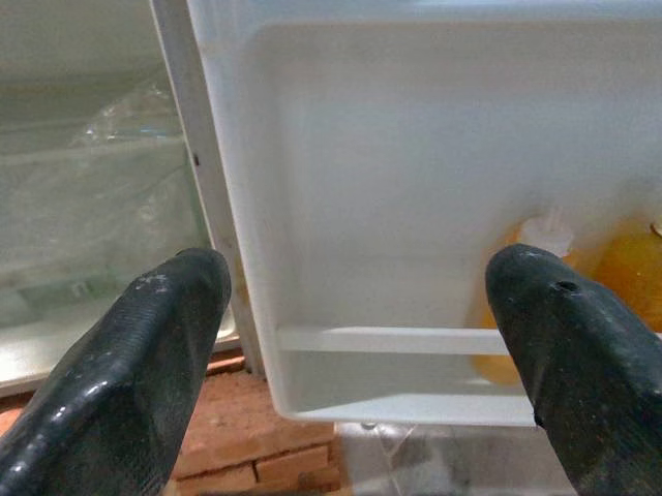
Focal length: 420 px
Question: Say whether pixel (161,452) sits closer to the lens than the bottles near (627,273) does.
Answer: Yes

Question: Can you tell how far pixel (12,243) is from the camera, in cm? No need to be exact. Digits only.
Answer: 47

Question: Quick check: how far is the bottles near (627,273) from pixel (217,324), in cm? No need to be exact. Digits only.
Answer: 35

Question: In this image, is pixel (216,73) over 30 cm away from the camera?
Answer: No

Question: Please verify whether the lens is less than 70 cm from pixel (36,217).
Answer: Yes

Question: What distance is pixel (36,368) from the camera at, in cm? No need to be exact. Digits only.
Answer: 49

